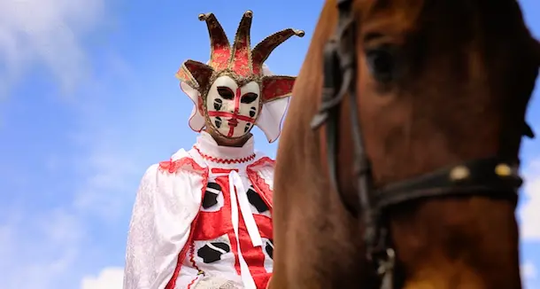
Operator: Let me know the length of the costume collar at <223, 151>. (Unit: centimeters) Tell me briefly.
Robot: Somewhere around 19 cm.
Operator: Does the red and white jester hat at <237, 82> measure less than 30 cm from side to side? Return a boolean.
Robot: false
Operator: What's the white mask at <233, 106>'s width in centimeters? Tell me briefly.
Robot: Probably around 17 cm.
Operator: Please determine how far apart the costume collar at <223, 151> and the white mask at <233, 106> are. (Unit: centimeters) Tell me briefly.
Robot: Close to 14 cm.
